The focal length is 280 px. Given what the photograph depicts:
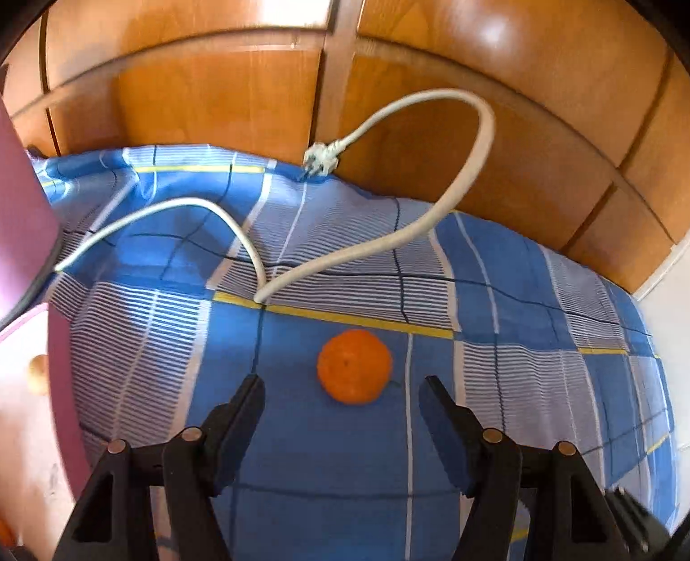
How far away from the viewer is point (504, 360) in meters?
0.181

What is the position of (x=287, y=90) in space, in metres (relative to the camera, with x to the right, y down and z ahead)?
(-0.050, -0.175, 0.205)

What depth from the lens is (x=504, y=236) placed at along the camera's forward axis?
0.269 m

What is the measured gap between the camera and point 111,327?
0.441 feet

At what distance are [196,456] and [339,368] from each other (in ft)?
0.292

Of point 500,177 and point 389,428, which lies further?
point 500,177

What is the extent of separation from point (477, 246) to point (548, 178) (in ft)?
0.485

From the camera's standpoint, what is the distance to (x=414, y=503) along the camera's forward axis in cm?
11.3

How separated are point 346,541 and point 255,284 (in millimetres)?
167

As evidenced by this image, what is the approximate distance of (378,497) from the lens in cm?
11.4

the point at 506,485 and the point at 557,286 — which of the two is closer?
the point at 506,485

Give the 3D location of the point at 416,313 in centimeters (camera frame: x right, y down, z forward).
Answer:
(5.0, 2.3, 18.9)

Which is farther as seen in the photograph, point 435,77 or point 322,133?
point 322,133

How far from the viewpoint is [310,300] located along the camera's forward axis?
0.589 ft

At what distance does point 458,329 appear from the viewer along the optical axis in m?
0.188

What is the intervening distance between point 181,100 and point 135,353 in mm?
237

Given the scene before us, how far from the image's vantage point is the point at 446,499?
117mm
